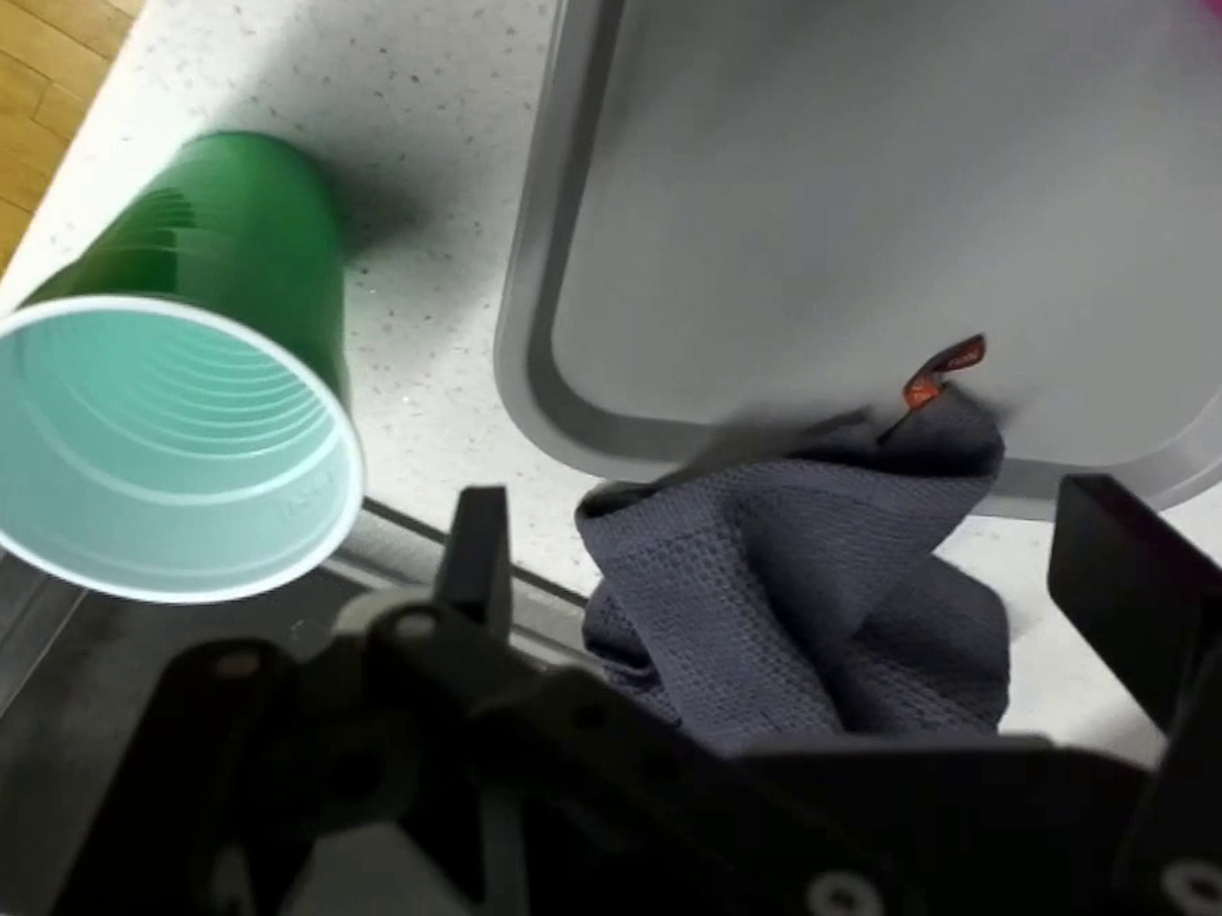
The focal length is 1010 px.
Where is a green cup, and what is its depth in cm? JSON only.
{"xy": [148, 436], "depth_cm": 26.8}
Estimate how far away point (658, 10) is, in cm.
28.8
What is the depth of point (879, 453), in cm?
39.6
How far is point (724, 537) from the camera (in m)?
0.367
